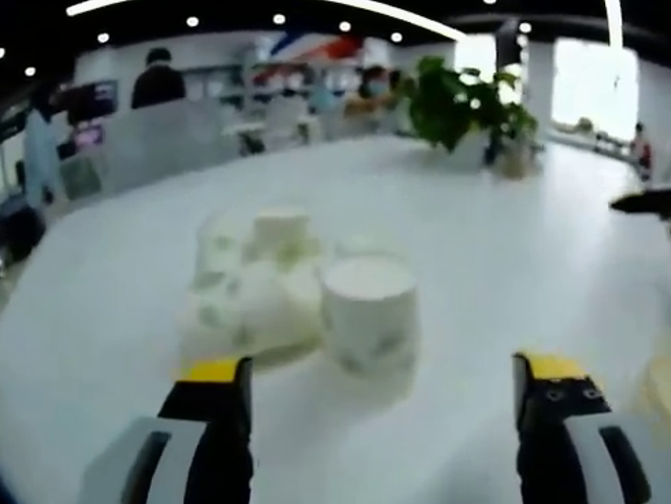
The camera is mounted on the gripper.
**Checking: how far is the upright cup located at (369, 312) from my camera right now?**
Roughly 136 millimeters from the viewpoint.

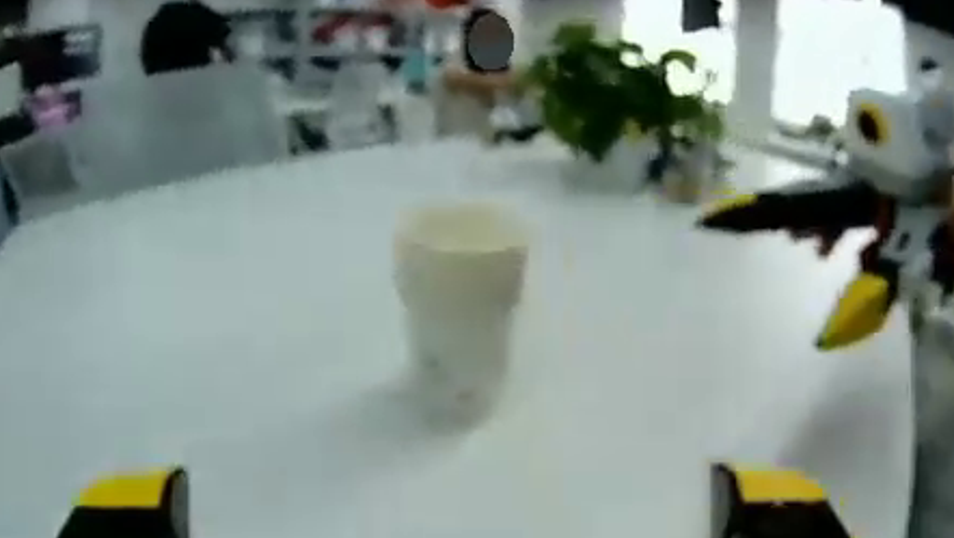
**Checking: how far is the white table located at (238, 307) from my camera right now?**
Roughly 393 millimeters from the viewpoint.

